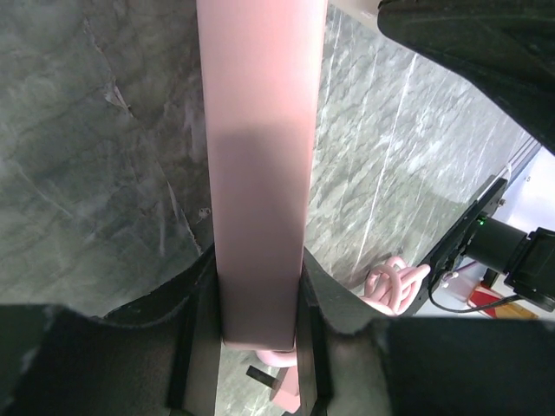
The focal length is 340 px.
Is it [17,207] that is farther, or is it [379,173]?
[379,173]

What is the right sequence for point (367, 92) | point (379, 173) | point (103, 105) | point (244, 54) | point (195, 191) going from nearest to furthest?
1. point (244, 54)
2. point (103, 105)
3. point (195, 191)
4. point (367, 92)
5. point (379, 173)

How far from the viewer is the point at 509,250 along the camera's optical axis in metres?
0.422

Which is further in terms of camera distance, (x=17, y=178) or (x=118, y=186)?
(x=118, y=186)

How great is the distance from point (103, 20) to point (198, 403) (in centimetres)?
10.1

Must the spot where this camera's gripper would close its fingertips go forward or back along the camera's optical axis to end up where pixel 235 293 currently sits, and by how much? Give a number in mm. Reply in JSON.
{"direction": "back", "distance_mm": 38}

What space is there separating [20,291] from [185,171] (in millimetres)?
64

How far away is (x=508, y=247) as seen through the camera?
42.3 cm

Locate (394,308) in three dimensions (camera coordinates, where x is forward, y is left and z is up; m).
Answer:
(0.257, -0.090, -0.075)

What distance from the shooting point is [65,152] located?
0.311 ft

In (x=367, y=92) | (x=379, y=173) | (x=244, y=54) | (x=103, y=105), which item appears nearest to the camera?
(x=244, y=54)

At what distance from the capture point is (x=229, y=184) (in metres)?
0.091

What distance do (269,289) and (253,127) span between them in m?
0.053

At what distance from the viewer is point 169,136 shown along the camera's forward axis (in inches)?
4.49

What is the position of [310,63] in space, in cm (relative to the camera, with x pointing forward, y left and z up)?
(7.6, -0.8, 3.3)

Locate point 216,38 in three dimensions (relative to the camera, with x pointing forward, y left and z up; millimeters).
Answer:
(74, 13, 37)

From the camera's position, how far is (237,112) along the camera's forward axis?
3.21 inches

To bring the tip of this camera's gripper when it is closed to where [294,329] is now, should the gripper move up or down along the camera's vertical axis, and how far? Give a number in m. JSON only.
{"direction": "down", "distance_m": 0.024}

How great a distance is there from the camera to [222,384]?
212mm

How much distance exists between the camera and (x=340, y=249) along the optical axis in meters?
0.239

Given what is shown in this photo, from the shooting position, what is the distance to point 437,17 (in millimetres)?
76

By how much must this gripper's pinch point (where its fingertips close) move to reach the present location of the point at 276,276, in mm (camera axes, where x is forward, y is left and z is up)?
(-42, -6, -3)

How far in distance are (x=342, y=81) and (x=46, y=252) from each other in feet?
0.460

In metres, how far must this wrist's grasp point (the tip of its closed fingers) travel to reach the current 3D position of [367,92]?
0.101

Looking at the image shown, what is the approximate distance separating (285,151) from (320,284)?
0.039 meters

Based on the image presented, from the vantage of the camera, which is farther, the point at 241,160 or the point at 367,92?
the point at 367,92

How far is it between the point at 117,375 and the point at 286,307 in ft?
0.231
